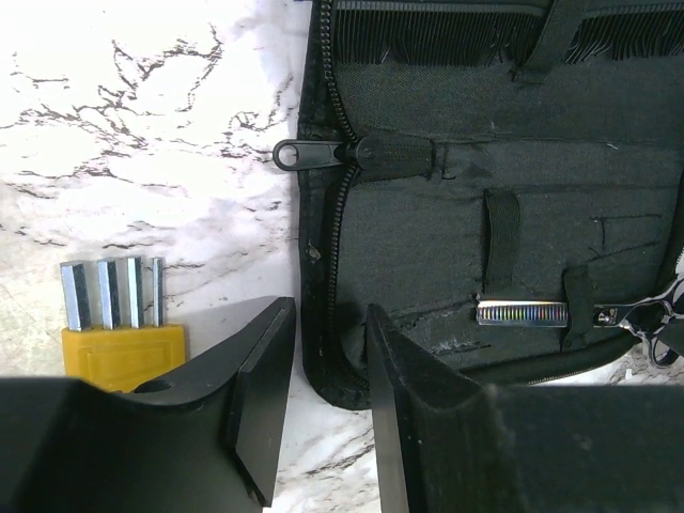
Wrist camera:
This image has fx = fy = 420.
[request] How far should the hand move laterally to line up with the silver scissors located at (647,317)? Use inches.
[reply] Right by 6.5 inches.
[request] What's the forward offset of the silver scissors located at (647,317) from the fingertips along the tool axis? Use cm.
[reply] Around 3.4 centimetres.
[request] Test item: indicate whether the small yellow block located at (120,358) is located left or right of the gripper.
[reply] Left.
